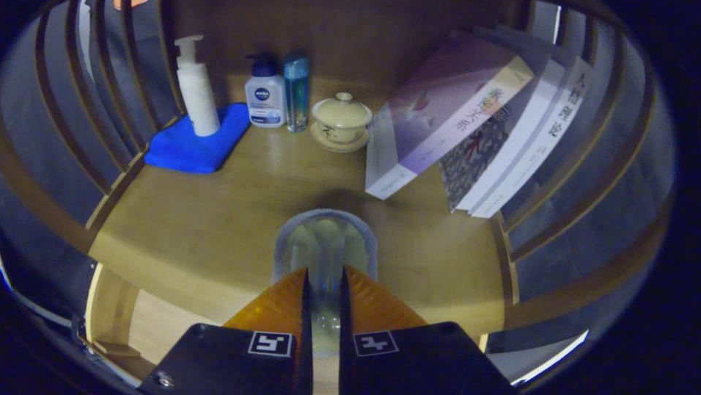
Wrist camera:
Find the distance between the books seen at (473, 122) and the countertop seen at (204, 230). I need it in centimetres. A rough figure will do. 29 centimetres
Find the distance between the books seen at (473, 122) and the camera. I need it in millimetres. 171 millimetres
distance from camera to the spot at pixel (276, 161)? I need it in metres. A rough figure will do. 0.30 metres
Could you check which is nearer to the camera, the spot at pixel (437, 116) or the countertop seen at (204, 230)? the spot at pixel (437, 116)
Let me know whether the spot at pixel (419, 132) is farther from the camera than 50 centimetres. no
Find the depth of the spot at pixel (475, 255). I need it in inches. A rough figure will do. 10 inches
